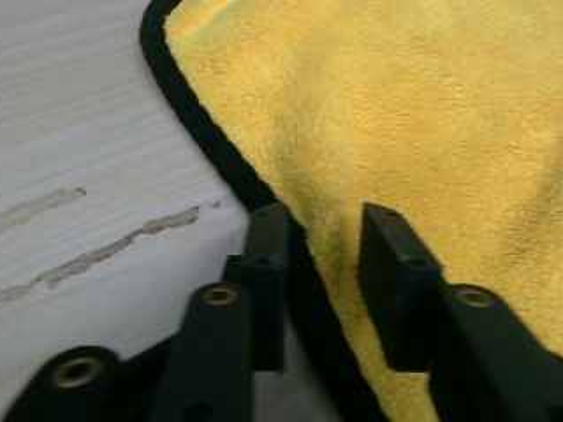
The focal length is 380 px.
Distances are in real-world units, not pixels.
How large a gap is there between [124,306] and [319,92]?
10.0cm

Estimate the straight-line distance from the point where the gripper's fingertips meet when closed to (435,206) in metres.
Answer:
0.040

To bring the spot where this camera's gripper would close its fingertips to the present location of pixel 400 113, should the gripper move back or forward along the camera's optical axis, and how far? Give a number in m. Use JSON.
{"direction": "forward", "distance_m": 0.028}

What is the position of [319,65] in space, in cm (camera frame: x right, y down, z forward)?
(1.5, -5.8, 15.1)

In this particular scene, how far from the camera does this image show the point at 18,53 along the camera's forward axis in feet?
0.502

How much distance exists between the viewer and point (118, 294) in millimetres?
109

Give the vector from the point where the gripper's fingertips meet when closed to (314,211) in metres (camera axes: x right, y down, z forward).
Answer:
(-0.003, -0.007, -0.010)

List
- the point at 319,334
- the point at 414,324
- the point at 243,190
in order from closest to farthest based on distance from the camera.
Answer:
the point at 414,324
the point at 319,334
the point at 243,190

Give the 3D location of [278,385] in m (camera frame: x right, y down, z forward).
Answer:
(-0.001, 0.046, 0.099)

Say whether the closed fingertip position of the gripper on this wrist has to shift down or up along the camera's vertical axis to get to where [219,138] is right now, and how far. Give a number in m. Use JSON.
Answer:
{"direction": "up", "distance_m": 0.033}

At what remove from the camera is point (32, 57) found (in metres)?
0.152

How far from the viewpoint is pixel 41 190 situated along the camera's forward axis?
0.124 meters

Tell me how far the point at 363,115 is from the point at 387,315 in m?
0.085

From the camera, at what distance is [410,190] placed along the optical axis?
124mm

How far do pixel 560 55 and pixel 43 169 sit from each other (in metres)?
0.206

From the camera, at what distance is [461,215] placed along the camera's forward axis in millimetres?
122

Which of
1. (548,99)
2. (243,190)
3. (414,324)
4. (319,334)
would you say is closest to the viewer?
(414,324)

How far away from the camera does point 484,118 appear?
14.1 cm

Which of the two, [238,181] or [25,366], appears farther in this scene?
[238,181]

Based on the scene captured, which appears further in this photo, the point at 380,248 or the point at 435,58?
the point at 435,58

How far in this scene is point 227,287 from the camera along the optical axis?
0.071 m

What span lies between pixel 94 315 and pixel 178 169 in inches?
2.02

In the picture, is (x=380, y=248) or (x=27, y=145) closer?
(x=380, y=248)

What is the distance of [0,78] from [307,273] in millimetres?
141

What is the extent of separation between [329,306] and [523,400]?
4.8cm

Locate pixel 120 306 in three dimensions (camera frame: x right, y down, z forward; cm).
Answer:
(-4.5, 2.7, 10.8)

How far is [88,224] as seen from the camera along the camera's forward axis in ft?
0.391
